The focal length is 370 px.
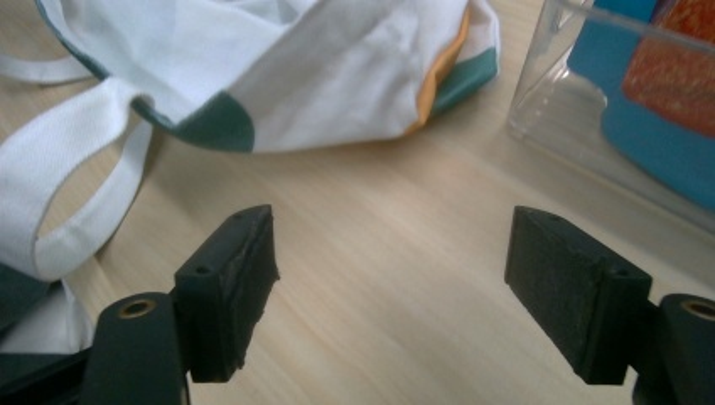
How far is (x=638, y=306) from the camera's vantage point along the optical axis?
6.5 cm

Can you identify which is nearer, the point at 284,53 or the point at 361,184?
the point at 284,53

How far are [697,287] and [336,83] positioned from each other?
0.18m

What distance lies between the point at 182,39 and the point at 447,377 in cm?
23.0

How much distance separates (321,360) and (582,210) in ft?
0.46

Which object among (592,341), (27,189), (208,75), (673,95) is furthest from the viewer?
(208,75)

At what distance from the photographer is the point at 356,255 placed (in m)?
0.18

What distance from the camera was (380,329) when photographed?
6.26 inches

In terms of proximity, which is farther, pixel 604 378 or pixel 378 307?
pixel 378 307

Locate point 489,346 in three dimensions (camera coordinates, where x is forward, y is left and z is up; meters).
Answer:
(0.150, -0.055, -0.059)

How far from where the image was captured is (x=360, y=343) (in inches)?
6.20

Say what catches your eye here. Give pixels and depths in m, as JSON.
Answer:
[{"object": "bag", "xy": [295, 70], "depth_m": 0.159}, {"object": "bin", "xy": [580, 127], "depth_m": 0.198}]

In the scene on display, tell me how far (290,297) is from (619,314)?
13.4 cm

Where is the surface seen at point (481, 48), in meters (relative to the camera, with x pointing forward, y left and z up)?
(0.211, -0.073, 0.090)

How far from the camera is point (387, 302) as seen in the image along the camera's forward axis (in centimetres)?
16.4

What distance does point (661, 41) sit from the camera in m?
0.15

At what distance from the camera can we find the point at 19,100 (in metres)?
0.28

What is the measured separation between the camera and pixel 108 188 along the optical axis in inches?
8.45
